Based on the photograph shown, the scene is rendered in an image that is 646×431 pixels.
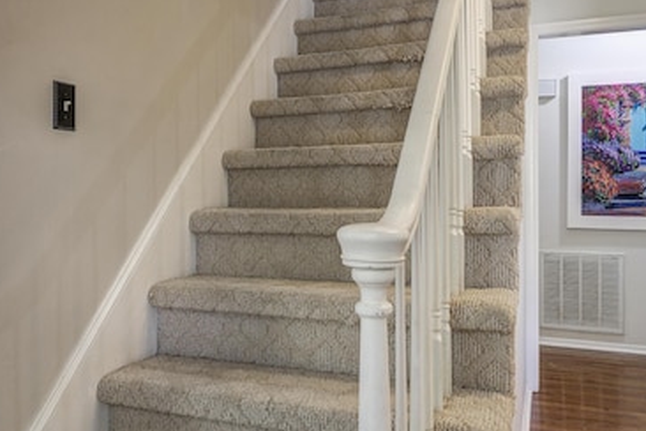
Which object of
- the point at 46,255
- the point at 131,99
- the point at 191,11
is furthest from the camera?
the point at 191,11

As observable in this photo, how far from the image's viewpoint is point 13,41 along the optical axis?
4.32 feet

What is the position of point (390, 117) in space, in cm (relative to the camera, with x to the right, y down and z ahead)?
(25, -37, 224)

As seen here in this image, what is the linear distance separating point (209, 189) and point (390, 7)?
1394 millimetres

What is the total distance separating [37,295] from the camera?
140 centimetres

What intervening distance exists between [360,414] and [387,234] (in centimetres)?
27

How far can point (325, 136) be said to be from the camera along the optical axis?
236 centimetres

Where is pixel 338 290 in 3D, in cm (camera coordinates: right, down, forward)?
(4, 21, 169)

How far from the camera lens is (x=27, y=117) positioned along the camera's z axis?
1370 millimetres

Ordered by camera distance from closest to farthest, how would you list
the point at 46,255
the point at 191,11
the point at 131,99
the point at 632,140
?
the point at 46,255, the point at 131,99, the point at 191,11, the point at 632,140

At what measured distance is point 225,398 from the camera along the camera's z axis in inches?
57.5

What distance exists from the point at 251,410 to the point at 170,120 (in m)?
0.98

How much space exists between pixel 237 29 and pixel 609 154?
2987 millimetres

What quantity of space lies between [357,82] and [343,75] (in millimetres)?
128

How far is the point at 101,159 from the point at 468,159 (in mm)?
1035

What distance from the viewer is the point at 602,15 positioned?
3.17 metres

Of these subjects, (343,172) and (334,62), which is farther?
(334,62)

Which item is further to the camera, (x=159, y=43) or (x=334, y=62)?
(x=334, y=62)

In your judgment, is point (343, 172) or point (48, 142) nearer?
point (48, 142)

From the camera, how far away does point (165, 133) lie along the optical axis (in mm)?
1910

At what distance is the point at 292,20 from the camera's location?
2.90 m

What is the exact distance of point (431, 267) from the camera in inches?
46.7

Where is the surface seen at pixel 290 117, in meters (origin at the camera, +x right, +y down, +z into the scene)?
(-0.14, -0.40, 2.43)
